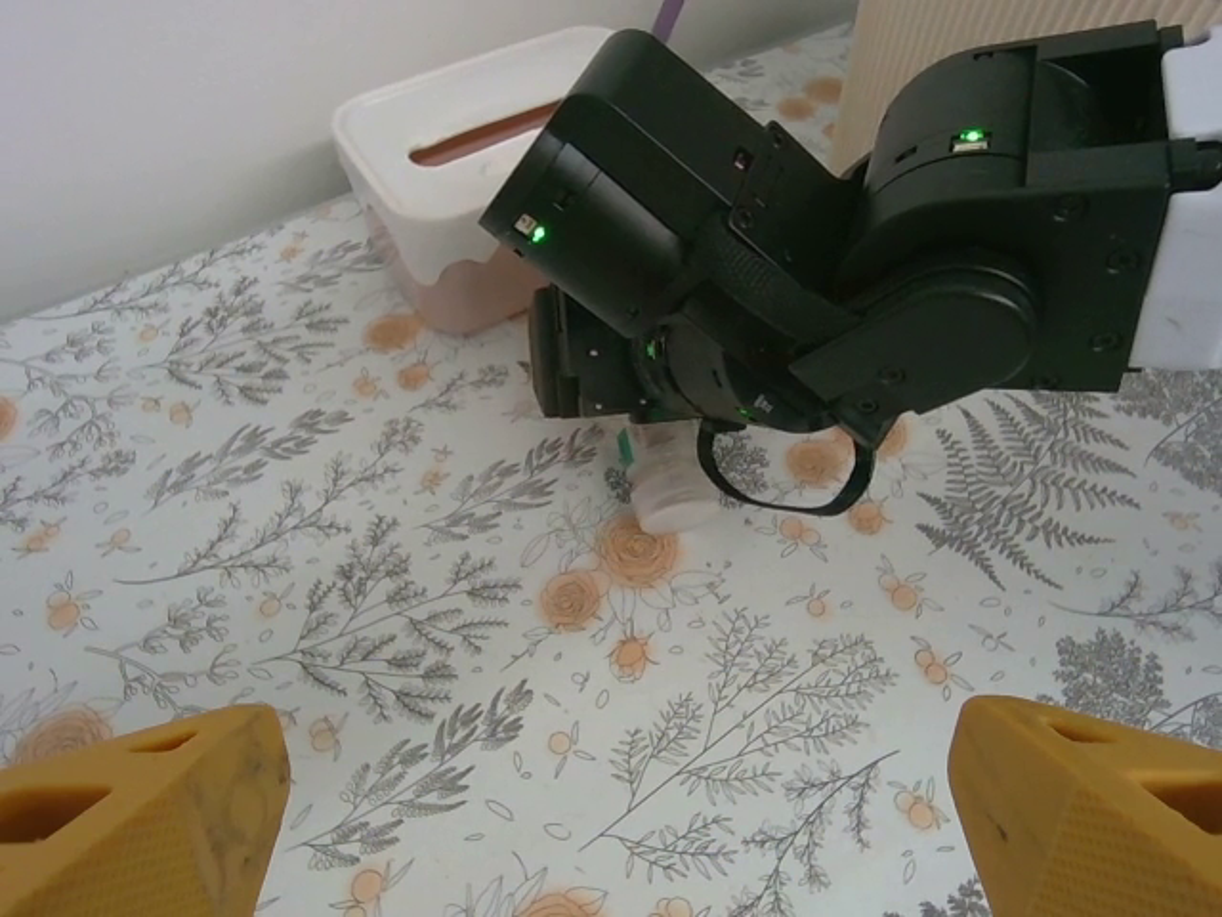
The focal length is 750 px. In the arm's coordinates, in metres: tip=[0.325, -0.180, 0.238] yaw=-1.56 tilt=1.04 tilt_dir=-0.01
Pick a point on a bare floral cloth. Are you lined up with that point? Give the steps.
Bare floral cloth: at (308, 505)
Spot straight below the gripper: (612, 891)
Offset right in the image: about -0.151 m
Offset up in the image: about 0.172 m
Image right, in the arm's axes = (cos(yaw), sin(yaw)) = (cos(-1.56), sin(-1.56)) = (0.011, -1.000)
Image up, in the arm's axes = (-sin(yaw), cos(yaw)) = (1.000, 0.011)
Move = offset right * image right + offset up * image up = -0.151 * (0.011, -1.000) + 0.172 * (1.000, 0.011) = (0.170, 0.153) m
Goal = tip + move = (0.325, -0.180) + (0.170, 0.153) = (0.495, -0.027) m
Distance to move = sqrt(0.170^2 + 0.153^2) = 0.229 m
Lined up (within 0.02 m)? 0.229 >= 0.02, so no
